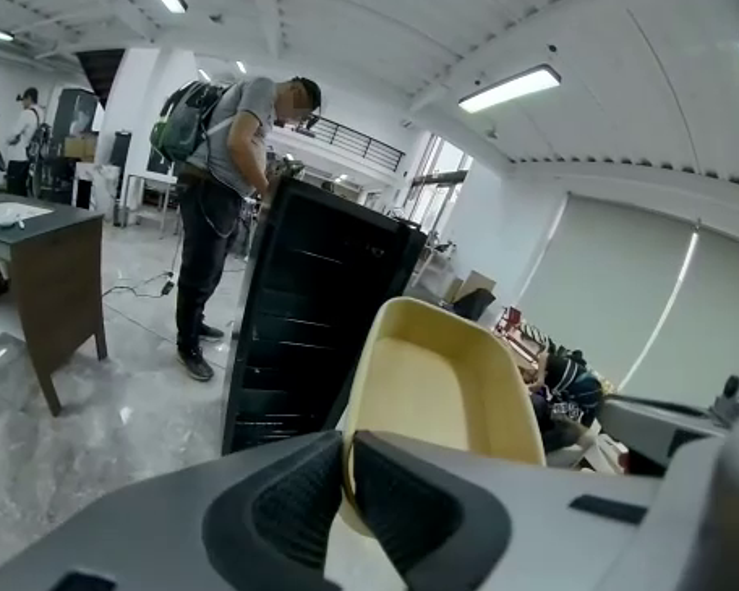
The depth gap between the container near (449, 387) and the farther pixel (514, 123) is 234.6 centimetres.
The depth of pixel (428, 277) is 446.3 centimetres.
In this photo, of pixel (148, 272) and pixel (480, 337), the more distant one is pixel (148, 272).
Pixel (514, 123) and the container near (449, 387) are 365.5 centimetres apart.
